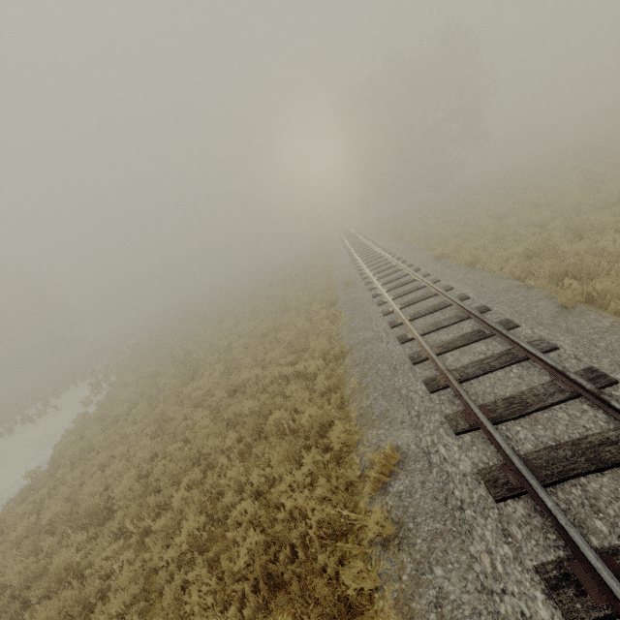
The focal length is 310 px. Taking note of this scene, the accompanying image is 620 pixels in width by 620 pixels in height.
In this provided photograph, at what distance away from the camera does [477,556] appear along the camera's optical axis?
3.55 m

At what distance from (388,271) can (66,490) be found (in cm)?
1522

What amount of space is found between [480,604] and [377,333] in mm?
7229

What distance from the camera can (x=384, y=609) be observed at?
3.68 m

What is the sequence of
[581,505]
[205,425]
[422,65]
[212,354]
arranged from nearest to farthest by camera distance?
1. [581,505]
2. [205,425]
3. [212,354]
4. [422,65]

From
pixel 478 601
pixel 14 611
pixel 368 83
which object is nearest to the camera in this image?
pixel 478 601

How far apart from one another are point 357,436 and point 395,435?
0.88 m

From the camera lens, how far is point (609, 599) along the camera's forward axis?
2.72 metres

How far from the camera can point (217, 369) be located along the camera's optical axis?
13.7 m

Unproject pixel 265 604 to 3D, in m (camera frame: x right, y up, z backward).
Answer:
(-0.65, -4.31, -4.54)

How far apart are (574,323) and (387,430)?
461cm

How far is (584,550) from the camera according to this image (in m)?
2.95

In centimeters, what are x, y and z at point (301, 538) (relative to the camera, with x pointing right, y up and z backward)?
(-14, -375, -509)

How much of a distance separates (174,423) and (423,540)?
9.46m

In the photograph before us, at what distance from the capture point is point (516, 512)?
3.69 metres

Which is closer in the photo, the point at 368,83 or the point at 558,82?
the point at 368,83

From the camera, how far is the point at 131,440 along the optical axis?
11.4 meters

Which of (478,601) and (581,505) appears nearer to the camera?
(478,601)

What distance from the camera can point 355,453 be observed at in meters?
6.29

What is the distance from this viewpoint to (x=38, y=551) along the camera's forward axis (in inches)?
312

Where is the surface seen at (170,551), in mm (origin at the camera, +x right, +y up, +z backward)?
(-2603, -4526, -5805)

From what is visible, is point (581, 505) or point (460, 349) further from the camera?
point (460, 349)
